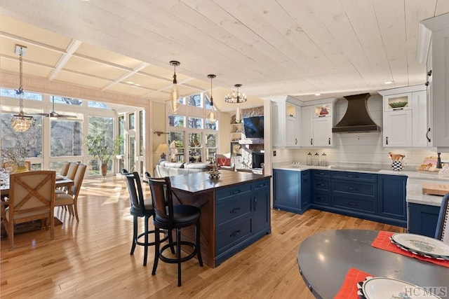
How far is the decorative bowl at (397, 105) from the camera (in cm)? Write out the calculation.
Edges: (388, 105), (407, 103)
True size ≈ 34.5 cm
Apparent size = √((407 - 388)² + (105 - 103)²) = 19 px
Focal length ≈ 210 px
Distance = focal length · true size / apparent size = 210 · 34.5 / 19 = 381.3 cm
